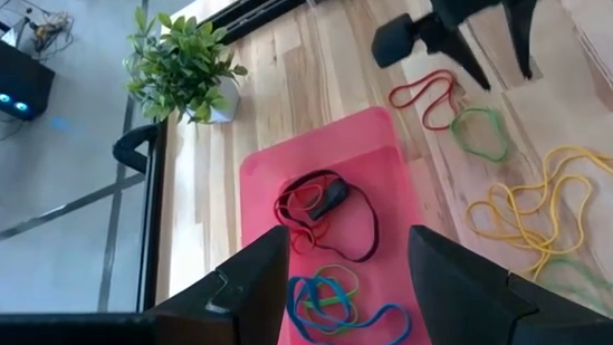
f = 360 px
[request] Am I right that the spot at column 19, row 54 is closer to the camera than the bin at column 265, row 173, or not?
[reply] No
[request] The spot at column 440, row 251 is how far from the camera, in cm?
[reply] 8.4
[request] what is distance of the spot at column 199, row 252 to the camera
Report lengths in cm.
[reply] 50.6
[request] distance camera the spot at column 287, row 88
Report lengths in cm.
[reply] 55.2
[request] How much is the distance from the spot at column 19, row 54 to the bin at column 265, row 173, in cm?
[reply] 390.7
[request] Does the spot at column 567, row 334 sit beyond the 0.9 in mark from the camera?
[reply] Yes
